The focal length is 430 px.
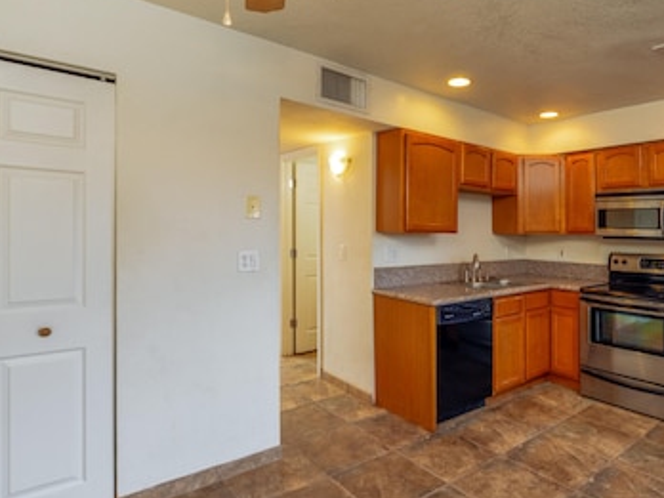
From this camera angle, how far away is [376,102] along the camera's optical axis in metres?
3.09

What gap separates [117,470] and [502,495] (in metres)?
1.94

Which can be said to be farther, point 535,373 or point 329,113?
point 535,373

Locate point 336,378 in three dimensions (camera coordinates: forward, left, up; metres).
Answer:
(3.95, -0.10, -1.17)

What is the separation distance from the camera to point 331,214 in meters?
3.91

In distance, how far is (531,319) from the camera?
3.49 m

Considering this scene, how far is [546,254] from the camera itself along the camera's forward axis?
4262 millimetres

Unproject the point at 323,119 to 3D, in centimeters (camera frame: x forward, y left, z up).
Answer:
(312, 2, 93)

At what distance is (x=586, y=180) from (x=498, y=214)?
34.9 inches

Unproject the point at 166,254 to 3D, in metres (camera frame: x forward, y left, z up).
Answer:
(2.42, 0.81, -0.03)

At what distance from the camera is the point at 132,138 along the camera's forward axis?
234 cm

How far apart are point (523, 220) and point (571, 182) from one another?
1.87ft

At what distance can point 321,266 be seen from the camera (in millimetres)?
4065

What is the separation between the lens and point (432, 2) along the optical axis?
2.04m

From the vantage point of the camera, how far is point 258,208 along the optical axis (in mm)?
2651

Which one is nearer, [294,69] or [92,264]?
[92,264]

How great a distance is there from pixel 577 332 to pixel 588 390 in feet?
1.54

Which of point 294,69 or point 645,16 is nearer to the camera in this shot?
point 645,16

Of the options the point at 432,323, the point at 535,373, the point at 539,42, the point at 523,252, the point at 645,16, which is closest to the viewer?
the point at 645,16

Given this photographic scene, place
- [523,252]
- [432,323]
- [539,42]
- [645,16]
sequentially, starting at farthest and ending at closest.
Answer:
[523,252] → [432,323] → [539,42] → [645,16]

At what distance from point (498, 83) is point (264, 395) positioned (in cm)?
272

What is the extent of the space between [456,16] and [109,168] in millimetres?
1898

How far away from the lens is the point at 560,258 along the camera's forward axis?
4.14 meters
